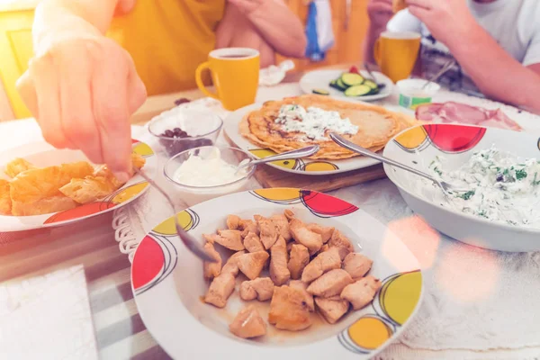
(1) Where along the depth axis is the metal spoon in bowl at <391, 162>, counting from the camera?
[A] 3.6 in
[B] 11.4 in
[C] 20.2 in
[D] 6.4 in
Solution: C
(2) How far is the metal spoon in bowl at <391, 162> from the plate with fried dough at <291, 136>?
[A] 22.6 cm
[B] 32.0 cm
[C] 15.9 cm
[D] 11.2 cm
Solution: C
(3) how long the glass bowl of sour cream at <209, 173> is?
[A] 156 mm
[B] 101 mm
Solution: B
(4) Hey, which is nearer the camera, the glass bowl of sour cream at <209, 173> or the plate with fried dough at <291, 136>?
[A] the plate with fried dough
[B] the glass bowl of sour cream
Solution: B
